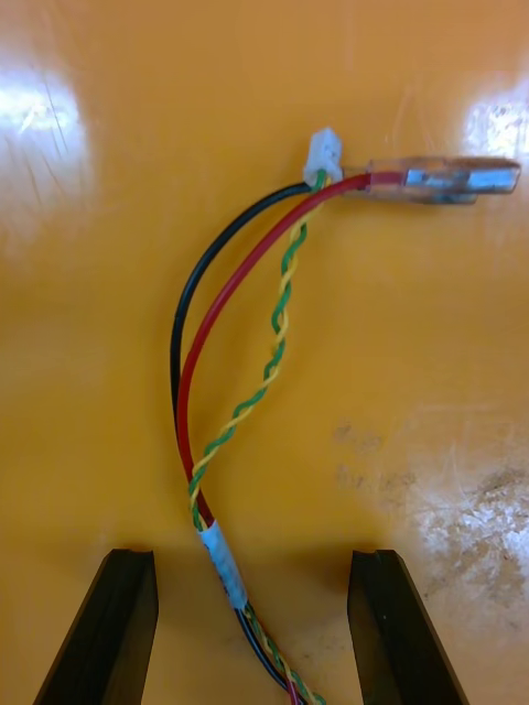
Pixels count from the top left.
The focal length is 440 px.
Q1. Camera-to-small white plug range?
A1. About 2.9 in from the camera.

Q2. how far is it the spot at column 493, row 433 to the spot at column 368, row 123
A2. That's roughly 2.7 in.

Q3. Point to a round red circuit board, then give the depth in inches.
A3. There isn't a round red circuit board in this view.

